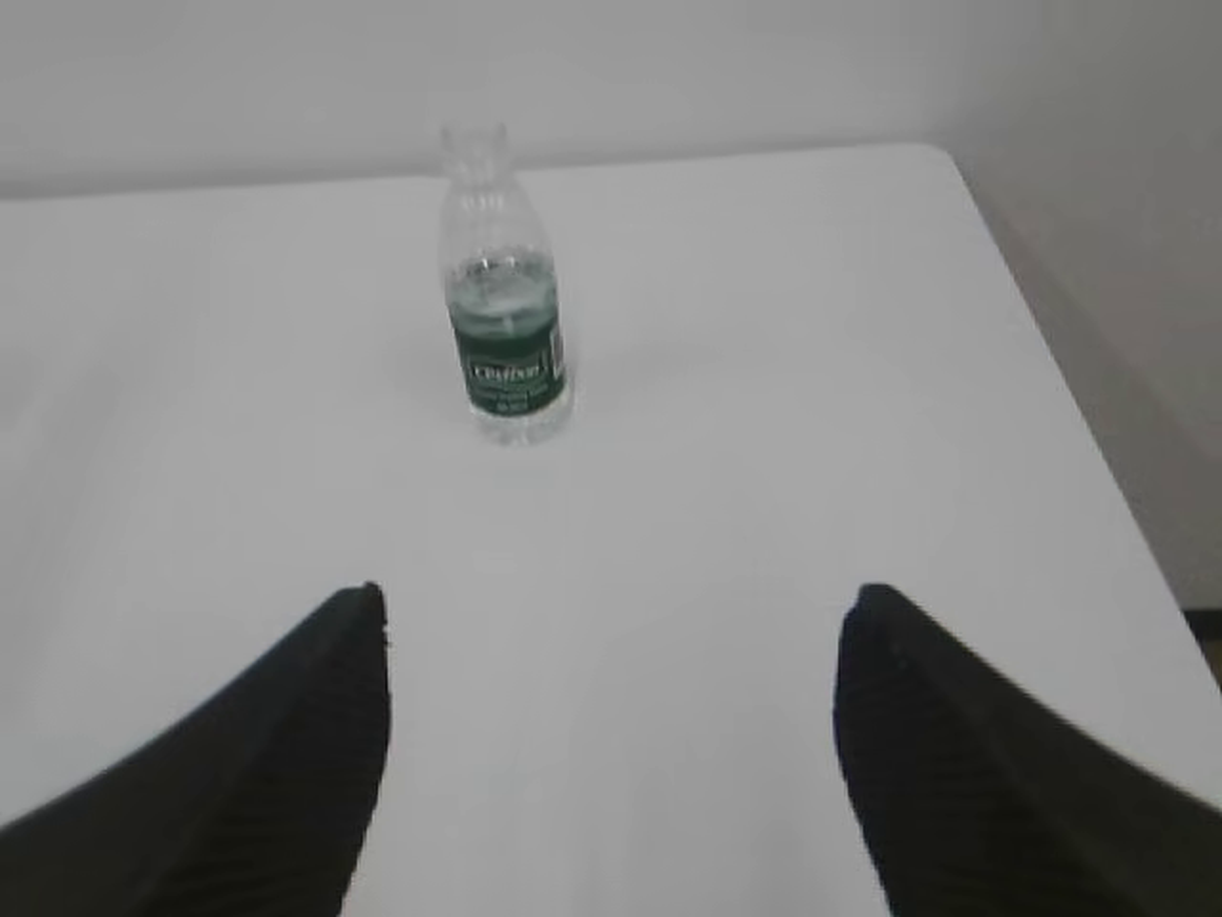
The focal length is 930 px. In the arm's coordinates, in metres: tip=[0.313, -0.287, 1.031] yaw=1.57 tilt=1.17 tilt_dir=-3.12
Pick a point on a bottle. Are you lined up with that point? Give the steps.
Bottle: at (506, 287)
Spot straight below the gripper: below the image
Error right in the image ≈ -0.052 m
Error up in the image ≈ 0.293 m
Image right, in the arm's axes = (cos(yaw), sin(yaw)) = (cos(1.57), sin(1.57)) = (0.001, 1.000)
Image up, in the arm's axes = (-sin(yaw), cos(yaw)) = (-1.000, 0.001)
Move = error right × image right + error up × image up = -0.052 × (0.001, 1.000) + 0.293 × (-1.000, 0.001) = (-0.293, -0.052) m
Goal = tip + move = (0.313, -0.287) + (-0.293, -0.052) = (0.020, -0.339) m
Length of the move = √((-0.293)² + (-0.052)²) = 0.298 m
Lined up (within 0.02 m)? 0.298 ≥ 0.02, so no
